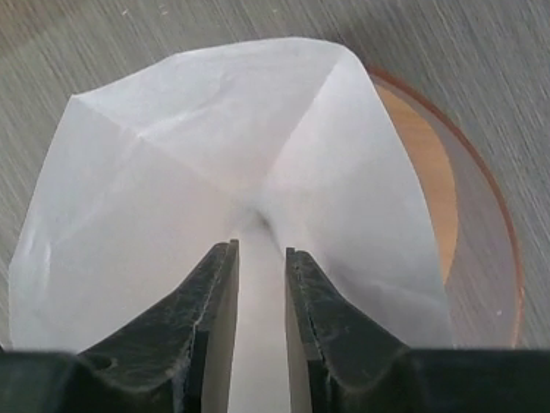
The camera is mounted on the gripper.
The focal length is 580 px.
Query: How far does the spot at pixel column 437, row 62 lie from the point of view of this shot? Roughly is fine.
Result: 13 in
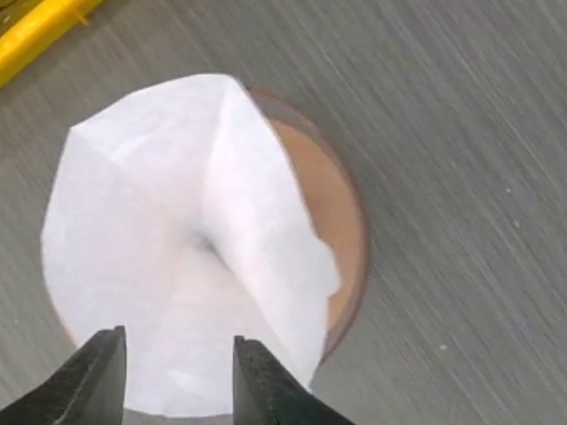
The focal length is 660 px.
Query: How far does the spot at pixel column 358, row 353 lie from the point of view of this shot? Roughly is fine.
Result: 17 in
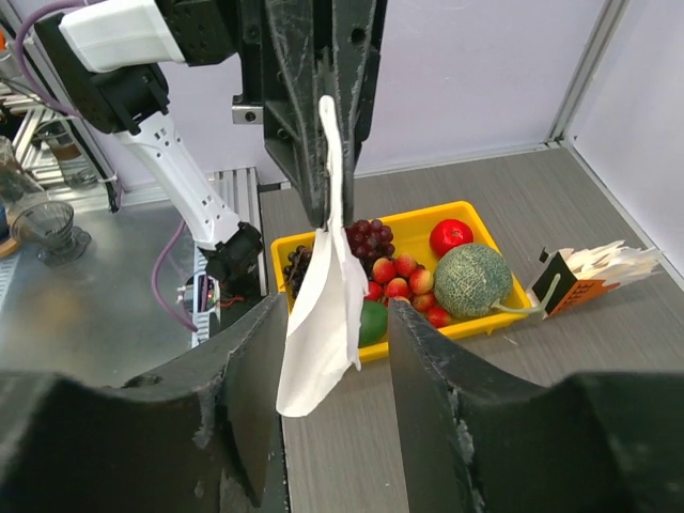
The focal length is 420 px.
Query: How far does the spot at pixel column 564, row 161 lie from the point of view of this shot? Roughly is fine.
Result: 36 in
